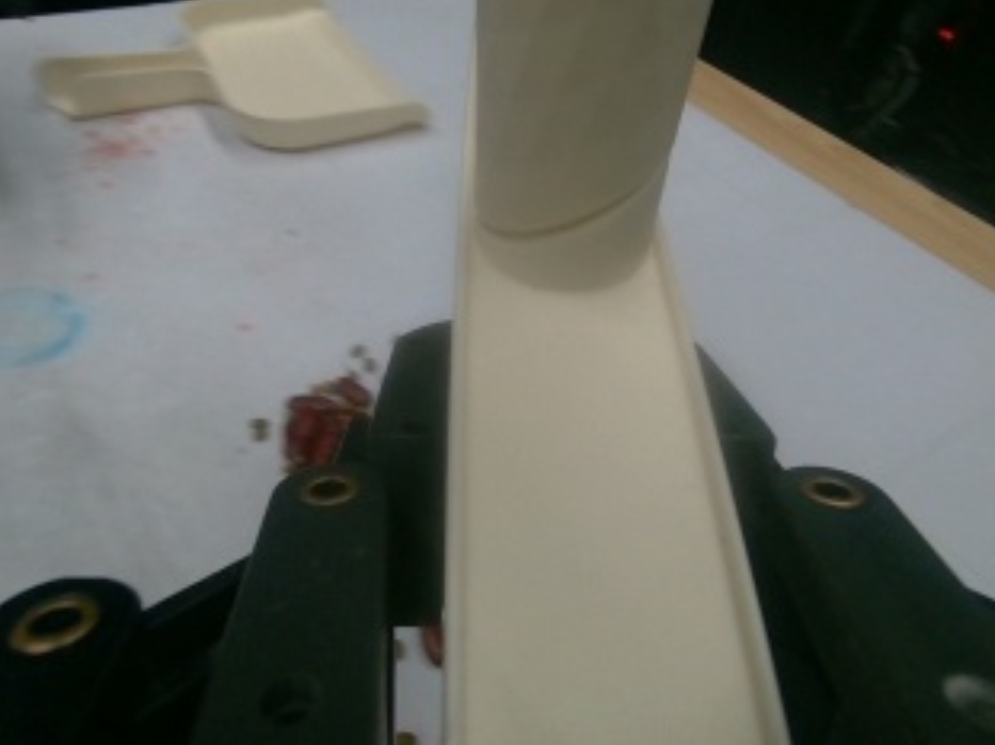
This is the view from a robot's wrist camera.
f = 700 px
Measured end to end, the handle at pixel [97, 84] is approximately 87 millimeters.
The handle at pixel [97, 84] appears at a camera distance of 359 millimeters.
